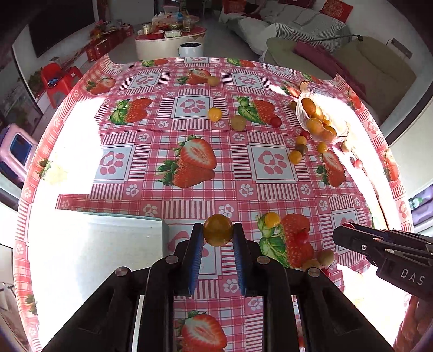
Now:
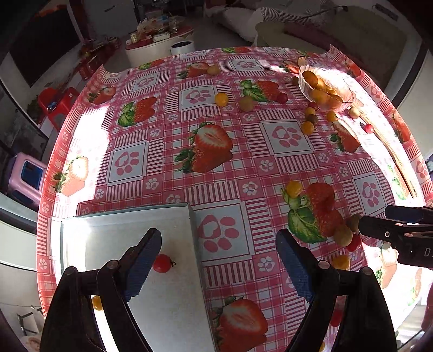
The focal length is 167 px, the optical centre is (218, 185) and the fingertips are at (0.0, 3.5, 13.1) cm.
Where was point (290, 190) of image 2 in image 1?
[267, 220]
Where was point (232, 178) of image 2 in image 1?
[210, 198]
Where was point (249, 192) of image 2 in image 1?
[225, 214]
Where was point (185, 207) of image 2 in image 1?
[158, 221]
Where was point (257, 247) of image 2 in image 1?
[224, 269]
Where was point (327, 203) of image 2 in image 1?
[301, 235]
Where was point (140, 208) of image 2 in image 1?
[117, 214]
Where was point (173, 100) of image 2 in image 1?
[167, 106]
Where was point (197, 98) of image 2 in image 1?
[191, 108]
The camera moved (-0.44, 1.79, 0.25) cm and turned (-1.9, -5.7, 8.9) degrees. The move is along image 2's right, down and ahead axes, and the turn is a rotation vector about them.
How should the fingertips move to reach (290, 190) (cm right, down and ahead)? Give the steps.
In image 1: (267, 220)
Lens distortion: too large to triangulate
Depth by eye ≈ 19.2 cm
Right of the camera ≈ 8.9 cm
Down from the camera ≈ 0.7 cm
Offset = (right, down, depth) - fingertips = (8.9, 0.7, 19.2) - (0.0, 3.5, 13.1) = (8.9, -2.8, 6.1) cm
If I closed now, would that point be between the fingertips? no
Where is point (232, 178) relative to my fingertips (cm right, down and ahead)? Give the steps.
In image 1: (210, 198)
Lens distortion: small
Corrected for the turn = (210, 198) rotated by (1.9, 5.7, -8.9) degrees = (228, 192)
Disparity in y = 192 - 178 = 14 px
Pixels from centre = 192 - 185 = 7 px
Depth = (focal length * move down - pixels from centre * move ahead) / disparity = (167 * 1.79 - 7 * 0.25) / 14 = (298.93 - 1.75) / 14 = 297.18 / 14 = 21.2 cm
Right of the camera = (x - centre x) * depth / focal length = (232 - 218) * 21.2 / 167 = 1.8 cm
Down from the camera = (y - centre y) * depth / focal length = (178 - 185) * 21.2 / 167 = -0.9 cm
Offset = (right, down, depth) - fingertips = (1.8, -0.9, 21.2) - (0.0, 3.5, 13.1) = (1.8, -4.4, 8.1) cm
If I closed now, would that point be between the fingertips? no
